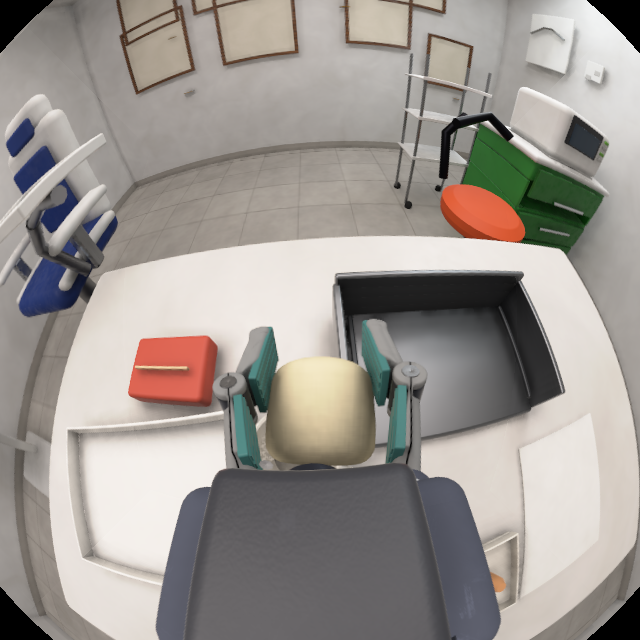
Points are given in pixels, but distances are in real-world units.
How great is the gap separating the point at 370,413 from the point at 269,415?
0.155 feet

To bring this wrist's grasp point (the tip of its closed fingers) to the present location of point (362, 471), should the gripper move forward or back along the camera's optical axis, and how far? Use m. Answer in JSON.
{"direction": "back", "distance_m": 0.104}

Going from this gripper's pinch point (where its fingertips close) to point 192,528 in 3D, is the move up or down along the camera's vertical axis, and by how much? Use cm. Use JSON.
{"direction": "down", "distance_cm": 2.7}

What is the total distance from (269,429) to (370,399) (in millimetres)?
49

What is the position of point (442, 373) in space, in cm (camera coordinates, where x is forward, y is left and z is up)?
(31.8, -17.2, -7.5)

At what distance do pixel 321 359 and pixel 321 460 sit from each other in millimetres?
45

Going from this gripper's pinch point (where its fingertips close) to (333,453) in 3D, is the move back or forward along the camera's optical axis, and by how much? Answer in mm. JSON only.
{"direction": "back", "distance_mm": 44}

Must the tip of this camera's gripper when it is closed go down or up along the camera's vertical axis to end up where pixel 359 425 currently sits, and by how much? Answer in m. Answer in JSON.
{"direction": "down", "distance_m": 0.027}

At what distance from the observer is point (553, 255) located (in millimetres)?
458

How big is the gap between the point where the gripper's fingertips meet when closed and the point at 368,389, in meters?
0.034

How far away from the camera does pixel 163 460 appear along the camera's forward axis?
26.2 centimetres

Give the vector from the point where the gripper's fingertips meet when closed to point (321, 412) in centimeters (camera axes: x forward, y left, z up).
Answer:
(-3.7, -0.1, -2.0)

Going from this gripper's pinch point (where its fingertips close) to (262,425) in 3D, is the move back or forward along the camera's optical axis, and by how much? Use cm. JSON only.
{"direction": "forward", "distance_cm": 9.1}

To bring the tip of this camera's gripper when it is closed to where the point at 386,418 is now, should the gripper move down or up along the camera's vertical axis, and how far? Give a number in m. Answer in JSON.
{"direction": "down", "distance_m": 0.106}

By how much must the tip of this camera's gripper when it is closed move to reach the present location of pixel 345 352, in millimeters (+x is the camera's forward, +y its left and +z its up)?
(127, -27, -16)

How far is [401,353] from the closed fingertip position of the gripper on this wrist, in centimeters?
23.4

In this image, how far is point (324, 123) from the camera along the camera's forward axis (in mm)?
2163

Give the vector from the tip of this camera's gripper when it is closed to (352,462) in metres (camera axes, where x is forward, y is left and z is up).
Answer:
(-0.039, -0.015, -0.043)

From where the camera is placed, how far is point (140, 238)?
1.767 meters

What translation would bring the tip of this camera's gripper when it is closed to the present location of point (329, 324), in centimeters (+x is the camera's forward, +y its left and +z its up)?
(24.5, -1.5, 1.2)
